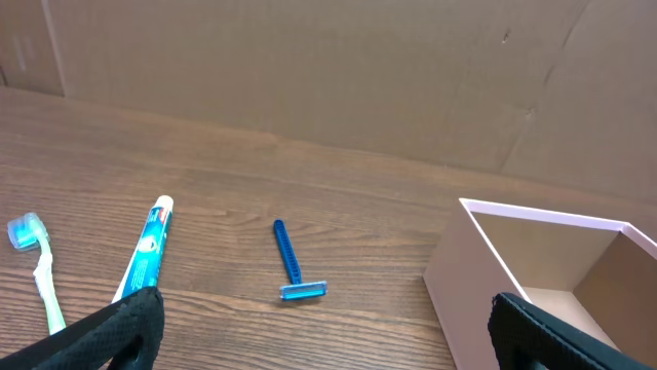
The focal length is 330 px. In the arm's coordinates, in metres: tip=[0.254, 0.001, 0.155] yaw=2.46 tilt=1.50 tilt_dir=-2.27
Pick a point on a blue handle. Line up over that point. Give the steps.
Blue handle: pixel (288, 256)
Where the gripper would land: below the picture
Gap right in the picture ≈ -0.008 m
Gap up in the picture ≈ 0.194 m
Picture right, in the arm's axes = (cos(yaw), sin(yaw)) = (cos(2.46), sin(2.46)) = (-0.777, 0.630)
Picture up, in the arm's axes = (-sin(yaw), cos(yaw)) = (-0.630, -0.777)
Move = gap right × picture right + gap up × picture up = -0.008 × (-0.777, 0.630) + 0.194 × (-0.630, -0.777) = (-0.116, -0.156) m
Goal = tip + move = (0.254, 0.001) + (-0.116, -0.156) = (0.138, -0.155) m
Distance to move = √((-0.116)² + (-0.156)²) = 0.194 m
Lined up before the move (within 0.02 m)? 0.194 ≥ 0.02, so no
